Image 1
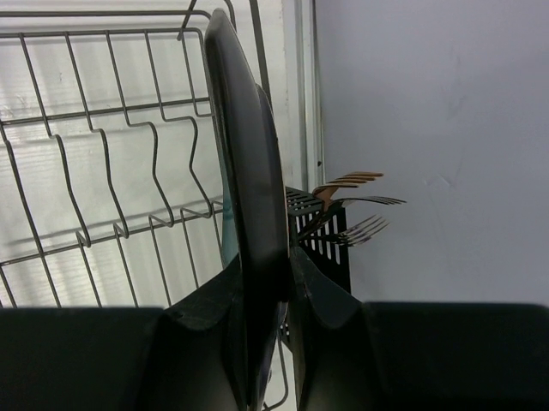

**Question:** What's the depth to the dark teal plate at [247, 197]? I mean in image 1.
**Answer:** 9.9 cm

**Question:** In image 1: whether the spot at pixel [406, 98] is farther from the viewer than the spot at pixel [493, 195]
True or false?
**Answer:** true

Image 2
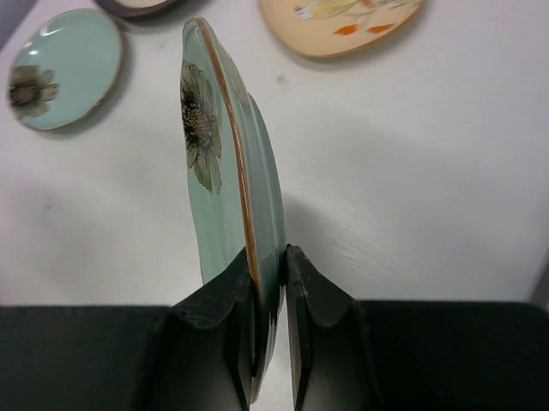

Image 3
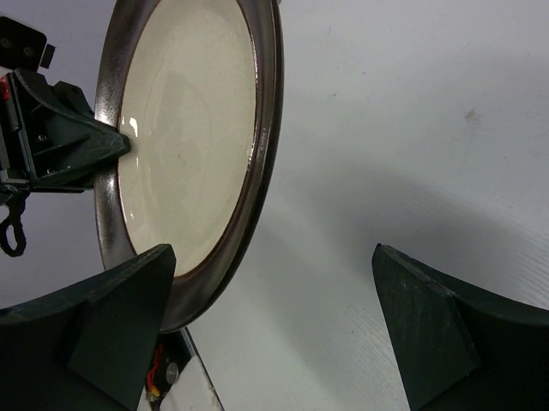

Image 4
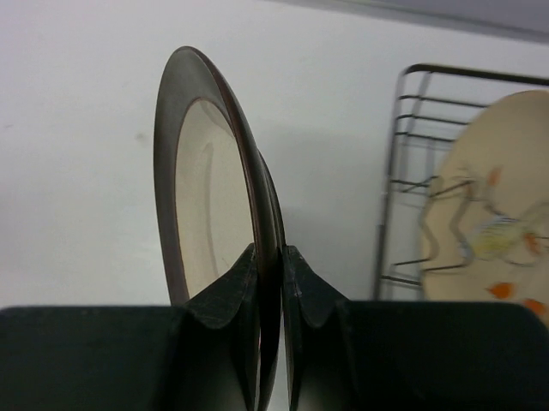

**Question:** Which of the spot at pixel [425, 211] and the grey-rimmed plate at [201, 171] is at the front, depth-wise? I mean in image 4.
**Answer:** the grey-rimmed plate at [201, 171]

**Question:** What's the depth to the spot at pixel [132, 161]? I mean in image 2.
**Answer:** 43.5 cm

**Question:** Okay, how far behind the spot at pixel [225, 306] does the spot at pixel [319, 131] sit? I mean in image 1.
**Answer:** 34.6 cm

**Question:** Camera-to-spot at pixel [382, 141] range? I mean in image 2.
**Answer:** 36.1 cm

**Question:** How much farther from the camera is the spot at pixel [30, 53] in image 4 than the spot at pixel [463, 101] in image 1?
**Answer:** 23.1 cm

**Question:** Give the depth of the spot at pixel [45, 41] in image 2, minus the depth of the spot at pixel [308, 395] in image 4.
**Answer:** 44.9 cm

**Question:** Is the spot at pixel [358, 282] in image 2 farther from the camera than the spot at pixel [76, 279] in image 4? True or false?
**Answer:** false

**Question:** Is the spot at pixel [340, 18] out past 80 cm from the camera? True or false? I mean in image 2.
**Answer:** false

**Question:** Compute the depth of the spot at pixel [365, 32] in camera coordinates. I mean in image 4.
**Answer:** 46.5 cm

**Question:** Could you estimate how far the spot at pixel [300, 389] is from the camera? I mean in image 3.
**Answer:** 35.5 cm

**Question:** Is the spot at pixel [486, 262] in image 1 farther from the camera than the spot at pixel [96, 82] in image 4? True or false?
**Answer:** false

